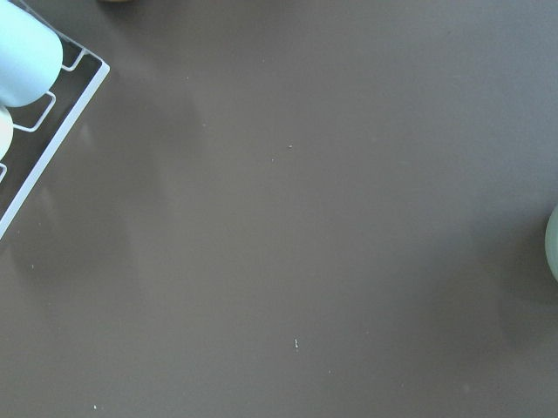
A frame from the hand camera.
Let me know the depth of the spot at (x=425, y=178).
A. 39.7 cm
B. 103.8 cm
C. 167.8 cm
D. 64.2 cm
A.
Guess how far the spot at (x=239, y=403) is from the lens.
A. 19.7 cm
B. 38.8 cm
B.
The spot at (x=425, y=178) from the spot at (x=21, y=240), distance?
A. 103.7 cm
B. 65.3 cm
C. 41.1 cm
C.
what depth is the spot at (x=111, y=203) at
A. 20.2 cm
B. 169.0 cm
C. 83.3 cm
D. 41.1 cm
D.
